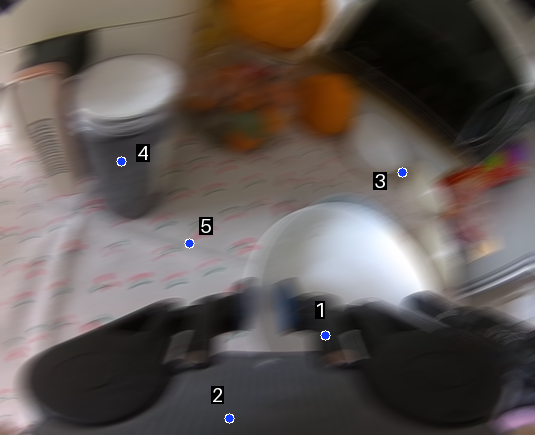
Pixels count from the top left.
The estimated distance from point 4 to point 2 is 15 cm.
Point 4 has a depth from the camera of 14 cm.
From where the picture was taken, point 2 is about 4 cm away.
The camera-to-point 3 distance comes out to 44 cm.
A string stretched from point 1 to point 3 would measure 48 cm.
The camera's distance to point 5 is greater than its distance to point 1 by 14 cm.
